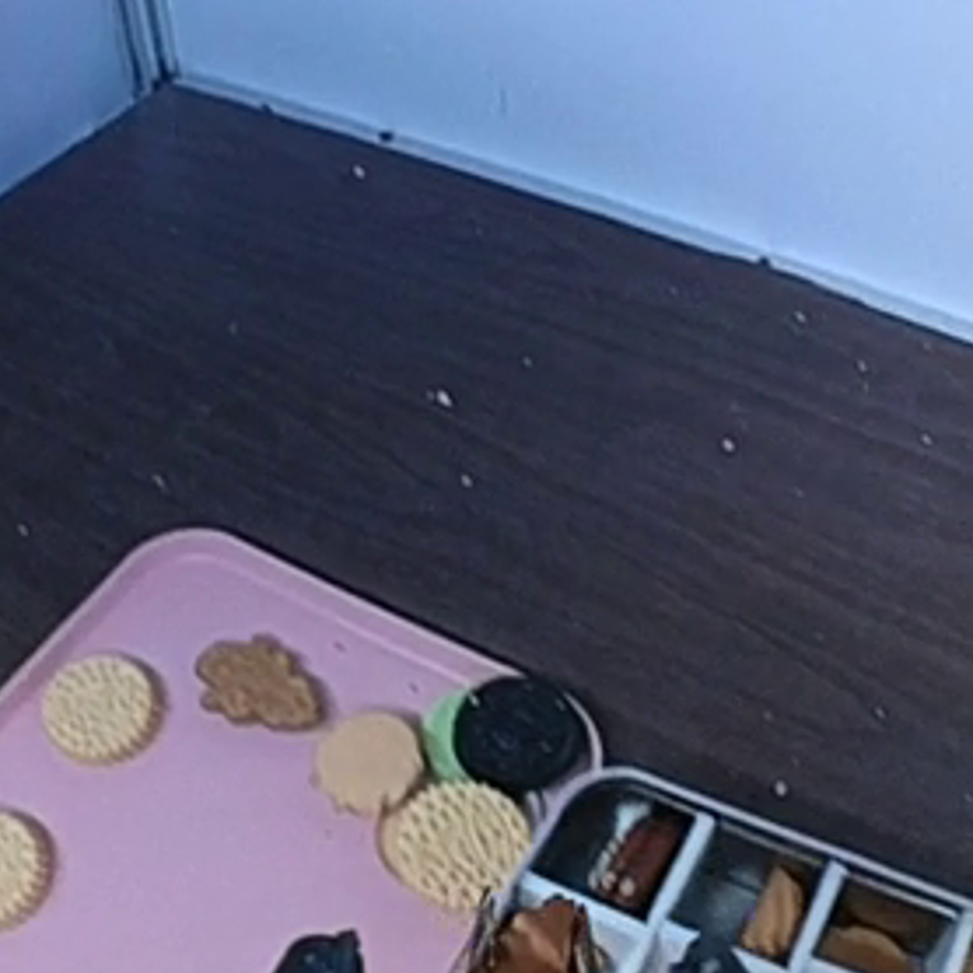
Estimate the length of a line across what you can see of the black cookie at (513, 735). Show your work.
Real span ≈ 4.6 cm
Endpoints: (460, 762), (573, 706)
Span in pixels = √((573 − 460)² + (762 − 706)²) = 126 px
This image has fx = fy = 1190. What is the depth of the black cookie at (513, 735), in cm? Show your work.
Distance = focal length × real span / span in pixels = 1190 × 4.6 / 126 = 43.4 cm
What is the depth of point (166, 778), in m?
0.417
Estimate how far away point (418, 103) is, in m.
0.764
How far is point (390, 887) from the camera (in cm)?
38.5
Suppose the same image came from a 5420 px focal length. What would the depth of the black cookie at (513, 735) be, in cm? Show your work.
Distance = focal length × real span / span in pixels = 5420 × 4.6 / 126 = 197.9 cm
